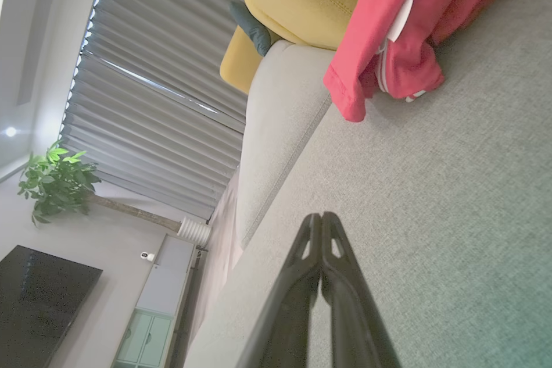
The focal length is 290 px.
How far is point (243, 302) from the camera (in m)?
0.376
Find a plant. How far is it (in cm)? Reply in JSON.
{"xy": [54, 179], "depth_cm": 282.1}
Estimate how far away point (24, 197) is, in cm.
295.6
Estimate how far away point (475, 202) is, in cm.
14.8
